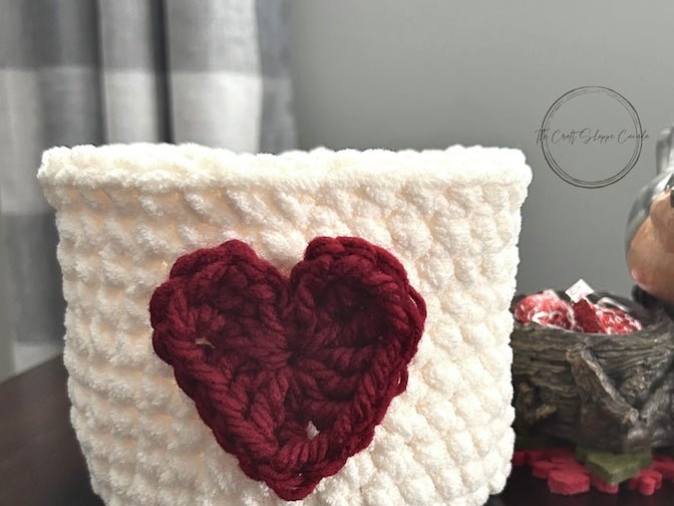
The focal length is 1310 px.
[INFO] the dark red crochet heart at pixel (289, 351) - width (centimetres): 8
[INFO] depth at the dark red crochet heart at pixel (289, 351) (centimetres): 44
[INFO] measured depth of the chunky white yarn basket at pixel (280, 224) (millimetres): 435
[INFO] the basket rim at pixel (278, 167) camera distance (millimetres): 438
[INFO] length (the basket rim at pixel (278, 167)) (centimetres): 17
